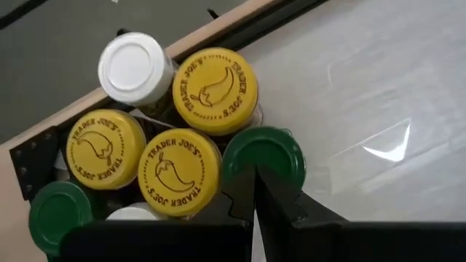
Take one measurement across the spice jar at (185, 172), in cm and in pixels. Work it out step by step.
Physical size: about 5.0 cm
Opposite edges: (137, 172), (220, 172)
Size in the image = 220 - 137 = 83 px
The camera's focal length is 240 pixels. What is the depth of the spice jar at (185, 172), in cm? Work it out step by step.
Distance from the camera = focal length * physical size / size in the image = 240 * 5.0 / 83 = 14.5 cm
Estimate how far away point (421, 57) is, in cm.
22.0
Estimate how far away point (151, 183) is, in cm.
13.5
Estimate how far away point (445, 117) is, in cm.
21.1
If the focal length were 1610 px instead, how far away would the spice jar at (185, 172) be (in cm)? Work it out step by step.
Distance from the camera = focal length * physical size / size in the image = 1610 * 5.0 / 83 = 97.0 cm
